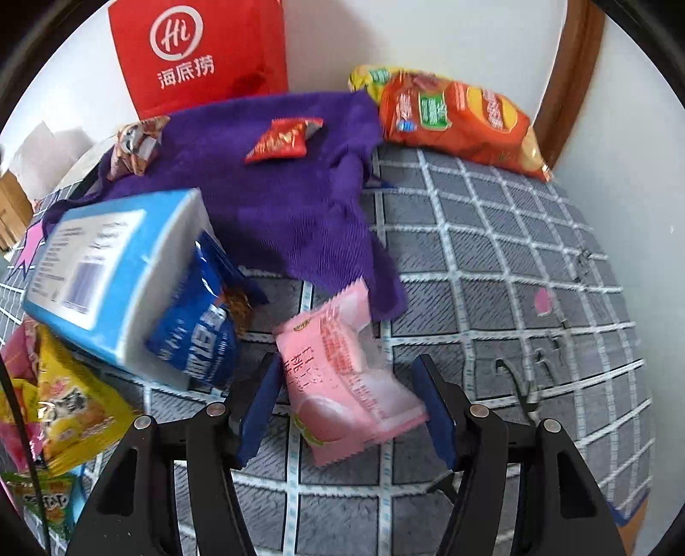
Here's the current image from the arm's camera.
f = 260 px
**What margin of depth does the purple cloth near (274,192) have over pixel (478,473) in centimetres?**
13.6

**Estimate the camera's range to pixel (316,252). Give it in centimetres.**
13.1

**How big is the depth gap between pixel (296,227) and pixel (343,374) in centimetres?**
3.2

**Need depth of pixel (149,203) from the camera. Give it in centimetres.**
9.8

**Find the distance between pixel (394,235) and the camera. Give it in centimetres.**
16.6

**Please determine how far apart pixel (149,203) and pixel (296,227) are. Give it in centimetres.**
7.9

